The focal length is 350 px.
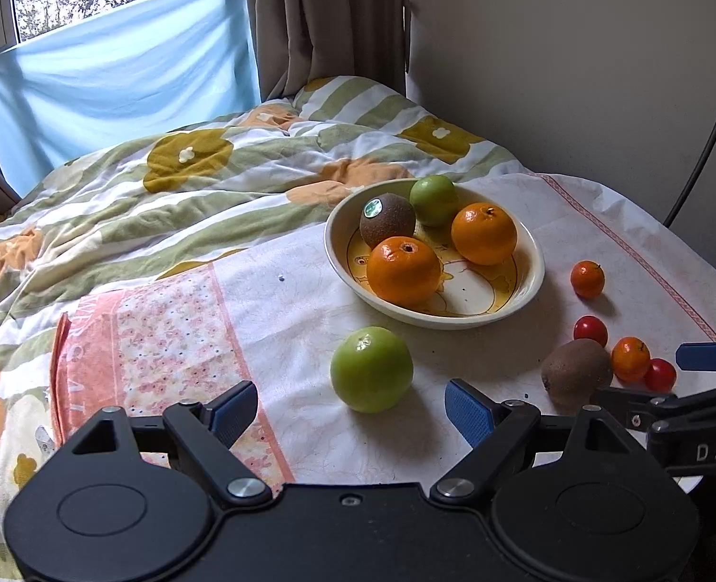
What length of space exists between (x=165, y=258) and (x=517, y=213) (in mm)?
603

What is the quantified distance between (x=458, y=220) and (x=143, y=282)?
1.843 ft

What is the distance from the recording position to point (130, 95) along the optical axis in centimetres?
100.5

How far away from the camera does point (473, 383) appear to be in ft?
0.794

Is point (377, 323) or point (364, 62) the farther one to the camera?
point (364, 62)

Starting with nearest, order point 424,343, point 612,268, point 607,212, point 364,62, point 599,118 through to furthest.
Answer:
point 424,343 < point 612,268 < point 607,212 < point 599,118 < point 364,62

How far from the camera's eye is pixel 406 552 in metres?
0.045

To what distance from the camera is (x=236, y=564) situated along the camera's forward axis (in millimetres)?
40

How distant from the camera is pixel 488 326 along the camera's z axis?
0.277 meters

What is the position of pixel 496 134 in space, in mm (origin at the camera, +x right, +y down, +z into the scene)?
(470, -536, 1059)

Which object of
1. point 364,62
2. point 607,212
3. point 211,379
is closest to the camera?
point 211,379

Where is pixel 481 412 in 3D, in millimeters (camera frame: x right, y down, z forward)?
(40, 39, 106)

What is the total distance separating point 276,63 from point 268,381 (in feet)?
4.017

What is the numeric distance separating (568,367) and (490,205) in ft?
0.523

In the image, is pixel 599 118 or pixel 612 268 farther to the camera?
pixel 599 118

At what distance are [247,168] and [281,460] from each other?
0.706 m

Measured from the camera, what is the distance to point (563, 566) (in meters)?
0.035

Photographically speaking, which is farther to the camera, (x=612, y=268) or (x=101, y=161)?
(x=101, y=161)

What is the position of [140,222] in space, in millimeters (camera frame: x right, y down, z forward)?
(-465, -151, 647)

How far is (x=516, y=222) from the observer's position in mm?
325

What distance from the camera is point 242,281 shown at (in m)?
0.311

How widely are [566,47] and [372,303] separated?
38.31 inches

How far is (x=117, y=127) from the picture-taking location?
1.044 m
